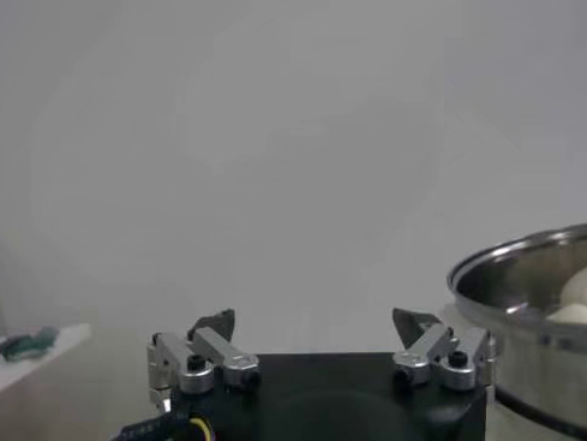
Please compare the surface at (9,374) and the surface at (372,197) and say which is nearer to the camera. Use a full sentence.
Weighing the surface at (9,374) against the surface at (372,197) for camera distance, the nearer is the surface at (9,374).
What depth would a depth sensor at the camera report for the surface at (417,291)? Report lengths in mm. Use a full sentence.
The camera sees the surface at (417,291) at a depth of 678 millimeters.
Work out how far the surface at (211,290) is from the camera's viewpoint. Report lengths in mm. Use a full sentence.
The z-distance from the camera to the surface at (211,290) is 703 millimeters.
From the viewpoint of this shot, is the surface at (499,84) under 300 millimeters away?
nope
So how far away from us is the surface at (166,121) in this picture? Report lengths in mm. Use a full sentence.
From the lens, the surface at (166,121) is about 693 millimeters away.
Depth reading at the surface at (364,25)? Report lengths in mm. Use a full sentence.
The surface at (364,25) has a depth from the camera of 659 millimeters.
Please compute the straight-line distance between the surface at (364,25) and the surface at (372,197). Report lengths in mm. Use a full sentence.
The 3D distance between the surface at (364,25) and the surface at (372,197) comes to 284 millimeters.
